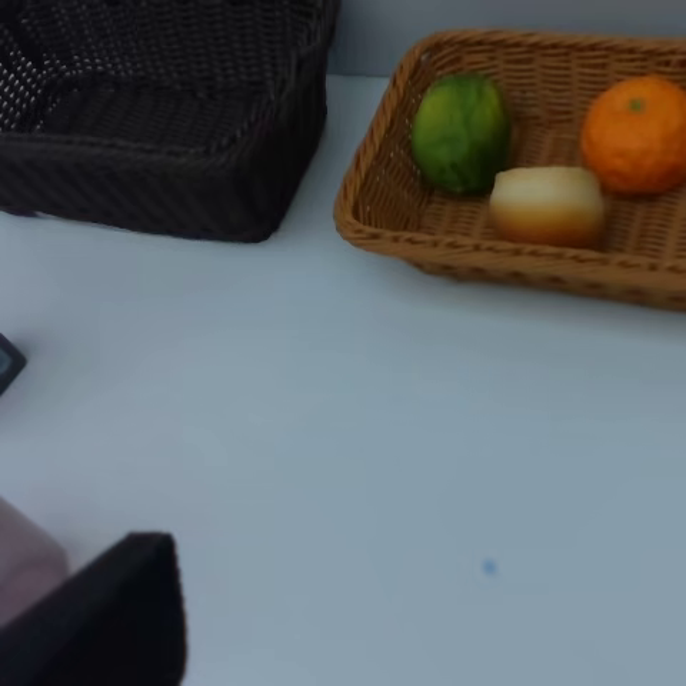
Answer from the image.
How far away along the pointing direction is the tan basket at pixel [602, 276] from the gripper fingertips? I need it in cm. 33.7 centimeters.
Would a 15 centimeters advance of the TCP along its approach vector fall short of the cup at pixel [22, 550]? yes
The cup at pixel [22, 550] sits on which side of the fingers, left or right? Confirmed: left.
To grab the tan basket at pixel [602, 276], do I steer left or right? Confirmed: right.
